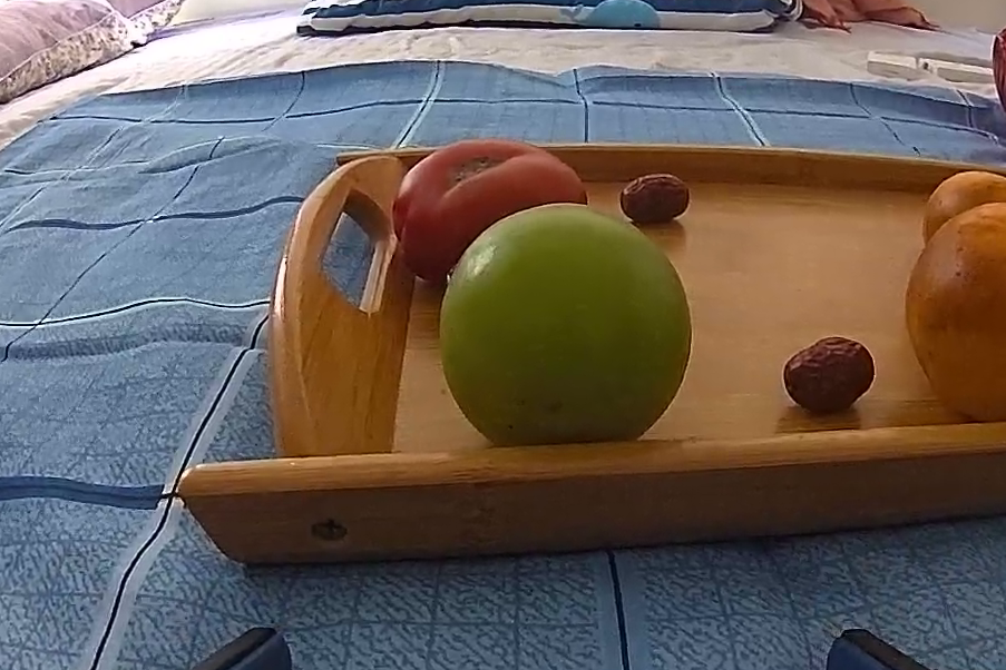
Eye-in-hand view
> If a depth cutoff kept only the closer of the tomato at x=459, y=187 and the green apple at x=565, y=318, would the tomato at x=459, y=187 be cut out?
yes
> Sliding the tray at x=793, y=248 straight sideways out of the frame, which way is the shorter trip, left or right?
right
